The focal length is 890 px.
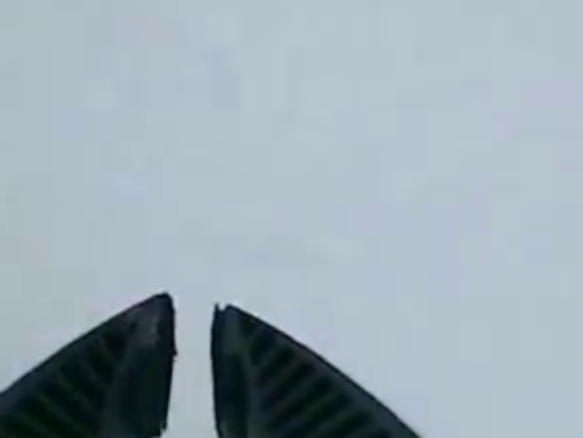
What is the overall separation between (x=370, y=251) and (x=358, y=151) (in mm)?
27

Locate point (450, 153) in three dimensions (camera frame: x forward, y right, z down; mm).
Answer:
(252, 44, -18)

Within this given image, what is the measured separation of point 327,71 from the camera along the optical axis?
0.750 feet

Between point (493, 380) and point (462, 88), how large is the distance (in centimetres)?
8.4

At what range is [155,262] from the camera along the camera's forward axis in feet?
0.671

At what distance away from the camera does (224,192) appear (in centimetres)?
21.4

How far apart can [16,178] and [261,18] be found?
0.238 ft

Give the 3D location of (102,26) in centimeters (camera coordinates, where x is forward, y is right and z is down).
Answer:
(19.4, -4.2, -4.3)

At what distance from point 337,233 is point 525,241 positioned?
6.7 cm

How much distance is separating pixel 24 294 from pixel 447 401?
0.414 feet

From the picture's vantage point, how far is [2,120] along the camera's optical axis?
0.600 feet

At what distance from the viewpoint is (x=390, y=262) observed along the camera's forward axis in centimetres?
24.3

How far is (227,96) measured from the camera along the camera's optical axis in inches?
8.37

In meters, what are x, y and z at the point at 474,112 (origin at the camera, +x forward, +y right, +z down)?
(0.256, 0.051, -0.030)

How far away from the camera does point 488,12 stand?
257 millimetres

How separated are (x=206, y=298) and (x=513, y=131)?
0.357ft

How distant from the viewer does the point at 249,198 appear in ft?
0.714

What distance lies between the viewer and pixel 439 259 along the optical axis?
252 millimetres
